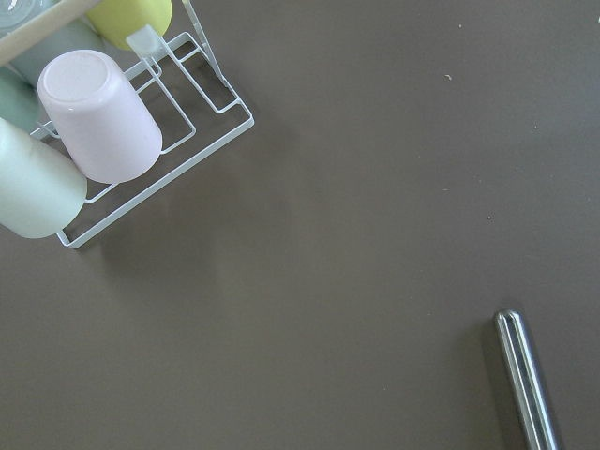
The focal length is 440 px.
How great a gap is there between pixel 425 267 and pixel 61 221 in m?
0.322

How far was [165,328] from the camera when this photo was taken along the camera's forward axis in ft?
1.369

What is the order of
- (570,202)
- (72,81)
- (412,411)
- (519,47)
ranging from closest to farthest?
(72,81) → (412,411) → (570,202) → (519,47)

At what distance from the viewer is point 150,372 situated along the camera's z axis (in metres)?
0.409

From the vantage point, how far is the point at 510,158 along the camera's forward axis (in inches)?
17.08

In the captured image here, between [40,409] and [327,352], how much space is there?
275 mm

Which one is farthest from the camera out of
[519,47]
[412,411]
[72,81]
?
[519,47]

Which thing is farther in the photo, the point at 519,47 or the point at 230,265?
the point at 519,47

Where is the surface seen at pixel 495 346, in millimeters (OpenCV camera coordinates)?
(177, 108, 395)

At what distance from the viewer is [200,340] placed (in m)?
0.412

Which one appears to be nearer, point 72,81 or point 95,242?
point 72,81

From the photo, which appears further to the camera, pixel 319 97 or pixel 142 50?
pixel 319 97

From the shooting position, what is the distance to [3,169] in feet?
0.982

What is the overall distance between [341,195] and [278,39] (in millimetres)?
192

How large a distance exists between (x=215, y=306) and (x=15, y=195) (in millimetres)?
190

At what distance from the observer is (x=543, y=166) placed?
430 millimetres

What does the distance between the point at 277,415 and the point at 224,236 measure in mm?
174

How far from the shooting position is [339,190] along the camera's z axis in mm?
437

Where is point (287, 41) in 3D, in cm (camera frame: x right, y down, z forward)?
(-1.4, -20.4, 48.0)

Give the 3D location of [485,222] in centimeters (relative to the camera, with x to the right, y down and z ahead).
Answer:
(17.8, -0.5, 42.1)

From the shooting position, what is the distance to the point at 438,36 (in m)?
0.470

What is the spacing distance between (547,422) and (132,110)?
0.417m

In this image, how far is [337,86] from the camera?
1.521 ft
